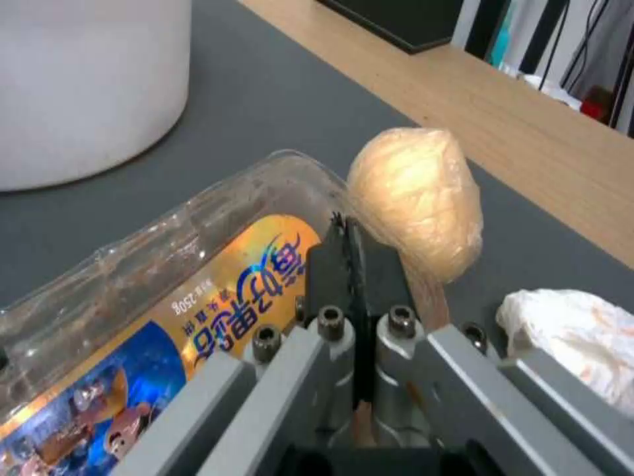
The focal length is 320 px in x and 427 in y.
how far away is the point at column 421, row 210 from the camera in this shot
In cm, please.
16.3 centimeters
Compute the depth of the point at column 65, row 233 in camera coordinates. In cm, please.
17.7 centimeters
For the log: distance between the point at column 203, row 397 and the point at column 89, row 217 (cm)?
16.2 centimeters
